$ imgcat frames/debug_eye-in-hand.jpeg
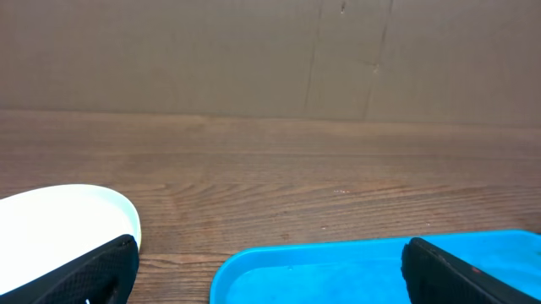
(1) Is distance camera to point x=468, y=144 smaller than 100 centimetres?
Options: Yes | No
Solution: Yes
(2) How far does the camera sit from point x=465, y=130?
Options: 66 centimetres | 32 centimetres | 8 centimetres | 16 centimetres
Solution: 66 centimetres
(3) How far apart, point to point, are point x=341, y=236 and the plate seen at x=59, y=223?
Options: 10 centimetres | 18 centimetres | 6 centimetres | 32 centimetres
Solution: 32 centimetres
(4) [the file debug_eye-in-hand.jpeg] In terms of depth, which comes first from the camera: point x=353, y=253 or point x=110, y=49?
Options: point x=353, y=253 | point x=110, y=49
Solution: point x=353, y=253
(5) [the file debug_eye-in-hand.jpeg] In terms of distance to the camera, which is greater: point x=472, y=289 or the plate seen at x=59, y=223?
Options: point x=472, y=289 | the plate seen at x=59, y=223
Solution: the plate seen at x=59, y=223
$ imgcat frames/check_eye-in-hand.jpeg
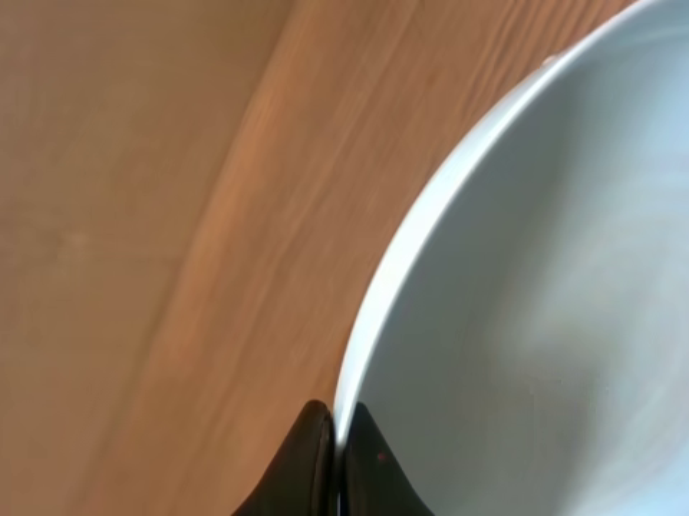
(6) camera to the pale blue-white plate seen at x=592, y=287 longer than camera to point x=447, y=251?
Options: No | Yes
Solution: Yes
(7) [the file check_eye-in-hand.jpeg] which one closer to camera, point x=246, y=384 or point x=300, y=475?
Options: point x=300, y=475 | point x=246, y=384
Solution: point x=300, y=475
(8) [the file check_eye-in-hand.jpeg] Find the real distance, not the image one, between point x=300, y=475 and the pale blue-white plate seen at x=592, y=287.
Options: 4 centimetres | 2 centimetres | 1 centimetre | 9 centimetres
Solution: 9 centimetres
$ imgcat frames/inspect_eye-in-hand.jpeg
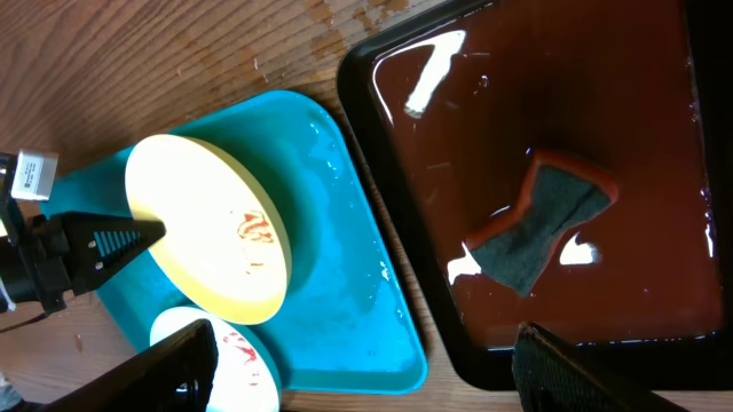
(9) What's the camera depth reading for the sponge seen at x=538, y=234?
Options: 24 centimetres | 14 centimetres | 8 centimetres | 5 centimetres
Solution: 24 centimetres
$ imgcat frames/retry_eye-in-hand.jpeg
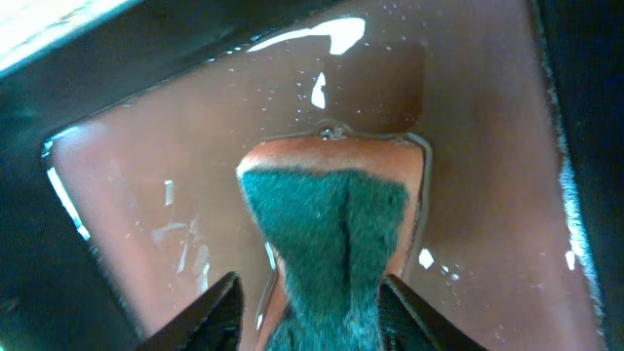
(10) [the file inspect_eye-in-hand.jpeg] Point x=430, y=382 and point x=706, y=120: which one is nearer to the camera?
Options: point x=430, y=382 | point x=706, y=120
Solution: point x=706, y=120
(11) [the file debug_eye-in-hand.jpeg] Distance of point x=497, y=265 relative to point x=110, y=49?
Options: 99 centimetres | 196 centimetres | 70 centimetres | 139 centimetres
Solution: 70 centimetres
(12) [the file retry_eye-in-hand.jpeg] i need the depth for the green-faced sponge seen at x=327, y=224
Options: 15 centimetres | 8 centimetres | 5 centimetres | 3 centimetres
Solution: 8 centimetres
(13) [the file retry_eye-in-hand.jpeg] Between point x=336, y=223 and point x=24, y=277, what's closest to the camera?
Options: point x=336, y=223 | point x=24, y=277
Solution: point x=336, y=223
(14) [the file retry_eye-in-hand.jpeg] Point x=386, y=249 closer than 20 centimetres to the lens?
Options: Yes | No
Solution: Yes
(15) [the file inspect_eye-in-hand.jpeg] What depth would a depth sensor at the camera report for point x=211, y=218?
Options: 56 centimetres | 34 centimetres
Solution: 34 centimetres
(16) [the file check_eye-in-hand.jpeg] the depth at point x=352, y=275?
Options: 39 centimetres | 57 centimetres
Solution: 39 centimetres
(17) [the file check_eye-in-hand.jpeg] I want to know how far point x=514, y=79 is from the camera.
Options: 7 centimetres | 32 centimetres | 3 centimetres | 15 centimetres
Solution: 32 centimetres
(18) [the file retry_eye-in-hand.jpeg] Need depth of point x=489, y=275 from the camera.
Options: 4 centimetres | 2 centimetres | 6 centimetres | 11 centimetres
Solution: 11 centimetres
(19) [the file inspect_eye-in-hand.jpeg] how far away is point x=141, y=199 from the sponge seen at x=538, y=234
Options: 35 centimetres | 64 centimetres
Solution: 35 centimetres
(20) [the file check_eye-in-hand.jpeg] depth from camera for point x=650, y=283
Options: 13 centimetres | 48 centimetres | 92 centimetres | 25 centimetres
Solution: 13 centimetres
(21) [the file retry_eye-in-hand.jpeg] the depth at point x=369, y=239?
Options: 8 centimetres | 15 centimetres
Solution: 8 centimetres
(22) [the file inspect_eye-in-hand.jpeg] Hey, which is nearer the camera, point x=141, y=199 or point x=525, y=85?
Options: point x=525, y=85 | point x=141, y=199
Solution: point x=525, y=85
